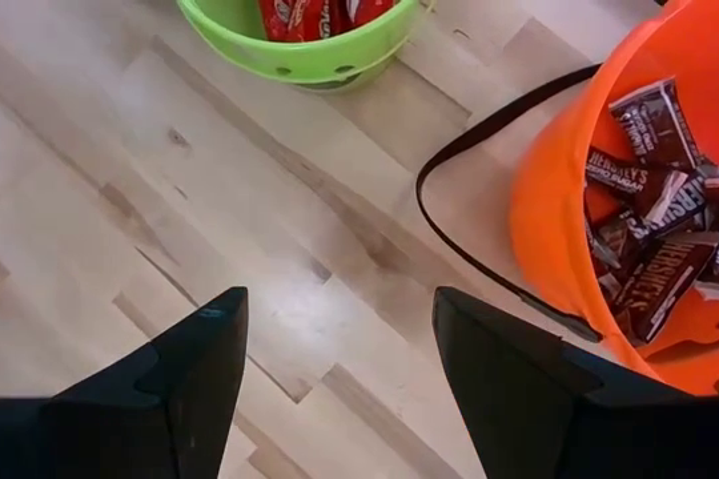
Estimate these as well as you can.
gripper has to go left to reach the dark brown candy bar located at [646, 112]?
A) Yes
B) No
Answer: B
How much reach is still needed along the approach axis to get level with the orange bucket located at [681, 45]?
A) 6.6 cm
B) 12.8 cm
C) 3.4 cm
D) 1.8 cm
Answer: B
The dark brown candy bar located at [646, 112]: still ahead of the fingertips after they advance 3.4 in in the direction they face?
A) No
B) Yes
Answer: B
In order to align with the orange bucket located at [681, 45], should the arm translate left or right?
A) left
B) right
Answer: B
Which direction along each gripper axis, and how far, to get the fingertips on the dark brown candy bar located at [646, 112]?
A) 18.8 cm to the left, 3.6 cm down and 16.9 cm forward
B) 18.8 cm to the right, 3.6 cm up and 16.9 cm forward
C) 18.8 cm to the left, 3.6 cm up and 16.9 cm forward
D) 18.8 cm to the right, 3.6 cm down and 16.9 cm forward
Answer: B
